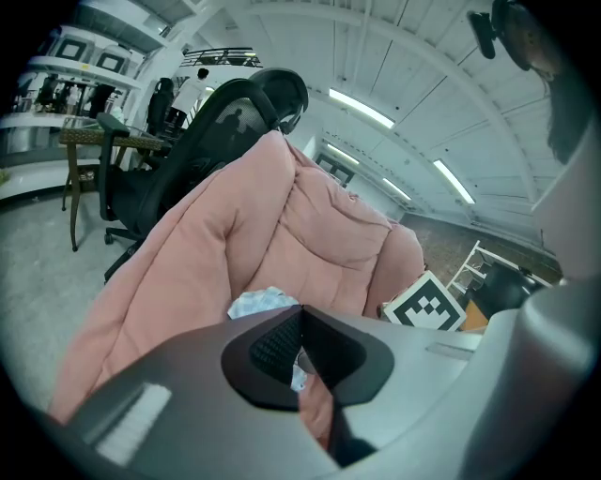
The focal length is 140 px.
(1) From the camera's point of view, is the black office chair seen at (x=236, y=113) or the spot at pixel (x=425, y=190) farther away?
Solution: The spot at pixel (x=425, y=190).
